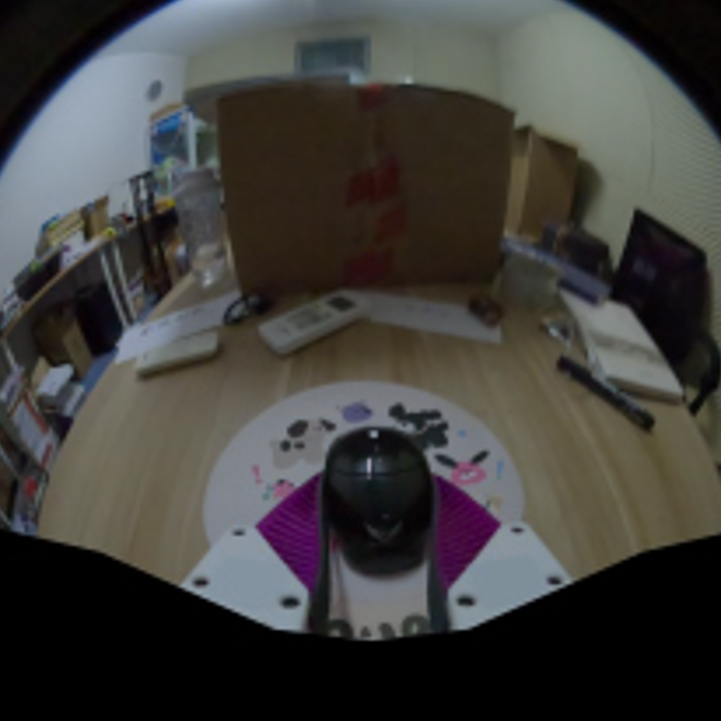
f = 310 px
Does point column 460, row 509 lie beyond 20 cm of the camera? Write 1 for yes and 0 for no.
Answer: 0
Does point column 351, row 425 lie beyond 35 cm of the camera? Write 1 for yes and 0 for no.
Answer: 0
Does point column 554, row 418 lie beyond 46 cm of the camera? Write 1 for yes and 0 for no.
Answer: 0
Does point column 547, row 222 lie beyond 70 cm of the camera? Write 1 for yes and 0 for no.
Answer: 1
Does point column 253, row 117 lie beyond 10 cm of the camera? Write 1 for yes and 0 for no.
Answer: 1
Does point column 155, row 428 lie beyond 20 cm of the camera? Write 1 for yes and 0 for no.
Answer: 1
